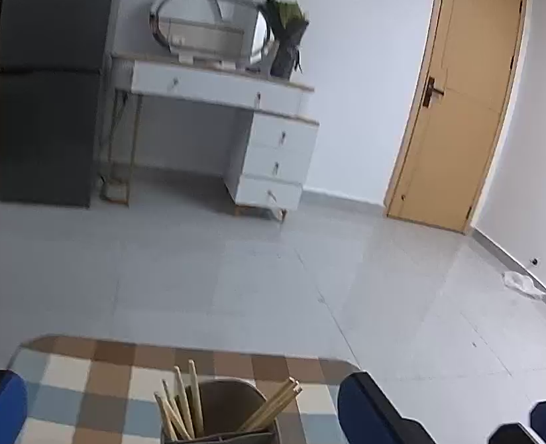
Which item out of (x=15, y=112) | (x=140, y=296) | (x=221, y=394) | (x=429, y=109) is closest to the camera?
(x=221, y=394)

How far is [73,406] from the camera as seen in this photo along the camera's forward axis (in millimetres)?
435

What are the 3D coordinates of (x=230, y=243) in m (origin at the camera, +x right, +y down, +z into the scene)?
(-0.184, 0.094, 1.784)

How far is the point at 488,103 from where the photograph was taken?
2689mm

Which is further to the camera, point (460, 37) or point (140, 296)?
point (460, 37)

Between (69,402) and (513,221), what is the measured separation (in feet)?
10.241

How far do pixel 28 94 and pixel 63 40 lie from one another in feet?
0.896

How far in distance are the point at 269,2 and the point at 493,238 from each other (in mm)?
2343

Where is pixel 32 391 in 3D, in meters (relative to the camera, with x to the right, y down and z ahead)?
(-0.307, 0.220, 0.430)

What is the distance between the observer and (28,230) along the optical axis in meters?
1.422

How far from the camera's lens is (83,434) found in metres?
0.404

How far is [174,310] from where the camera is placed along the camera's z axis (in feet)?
4.078

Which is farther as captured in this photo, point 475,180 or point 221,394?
point 475,180

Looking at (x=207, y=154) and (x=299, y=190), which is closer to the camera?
(x=299, y=190)

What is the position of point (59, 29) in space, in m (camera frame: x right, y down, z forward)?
(-0.798, -0.808, 1.351)

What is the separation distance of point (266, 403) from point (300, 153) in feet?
5.617

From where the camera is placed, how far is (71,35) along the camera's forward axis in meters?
1.377

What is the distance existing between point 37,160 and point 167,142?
0.818 meters

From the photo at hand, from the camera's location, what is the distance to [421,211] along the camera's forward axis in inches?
115.00

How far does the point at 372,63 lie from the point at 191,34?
43.01 inches

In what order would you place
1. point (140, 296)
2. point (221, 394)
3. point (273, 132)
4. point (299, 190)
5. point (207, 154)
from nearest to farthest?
point (221, 394) < point (140, 296) < point (273, 132) < point (299, 190) < point (207, 154)

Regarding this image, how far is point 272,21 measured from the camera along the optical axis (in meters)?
1.978

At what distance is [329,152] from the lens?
252.8 centimetres
